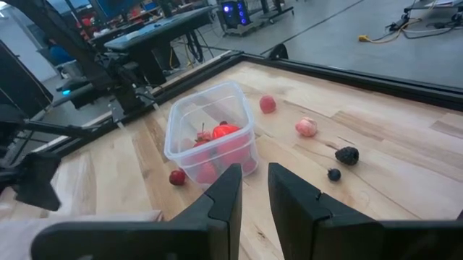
To nest the dark berry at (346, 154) onto the strawberry at (206, 178), which horizontal direction must the dark berry move as the camera sees it: right or left?
Left

If the dark berry swapped spots with whatever lies at the centre of the frame, would the dark berry head left or right?
Left

